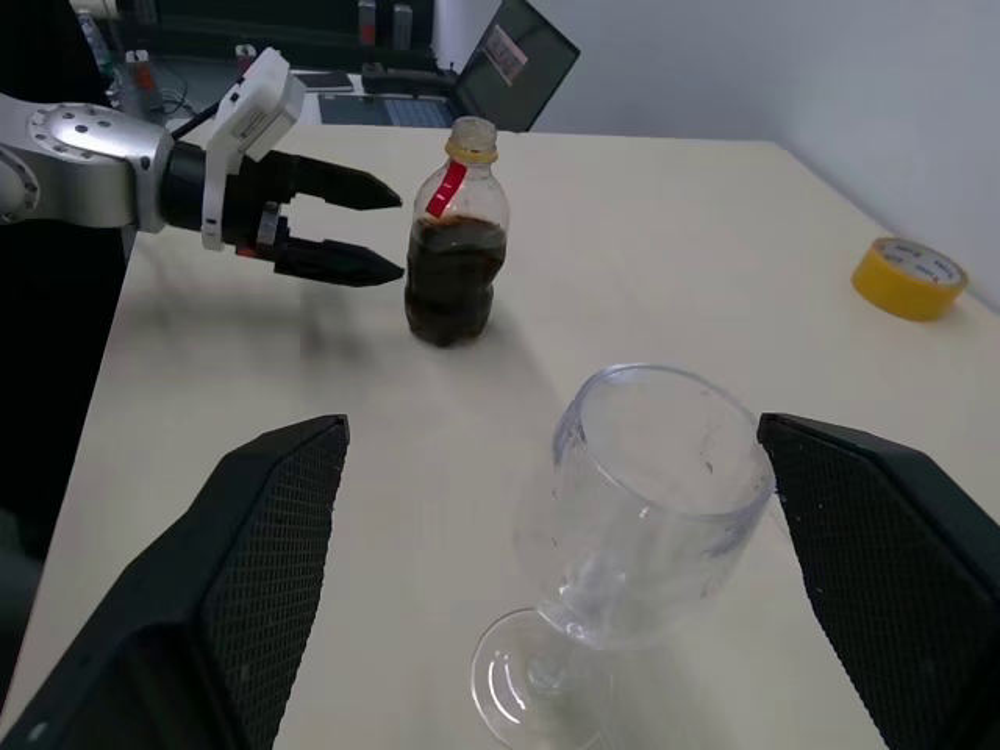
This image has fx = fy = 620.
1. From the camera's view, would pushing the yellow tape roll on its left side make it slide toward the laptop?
No
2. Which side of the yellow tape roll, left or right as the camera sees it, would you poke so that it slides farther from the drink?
Left
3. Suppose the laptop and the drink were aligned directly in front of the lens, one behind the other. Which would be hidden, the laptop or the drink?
The laptop
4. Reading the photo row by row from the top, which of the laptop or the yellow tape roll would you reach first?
The laptop
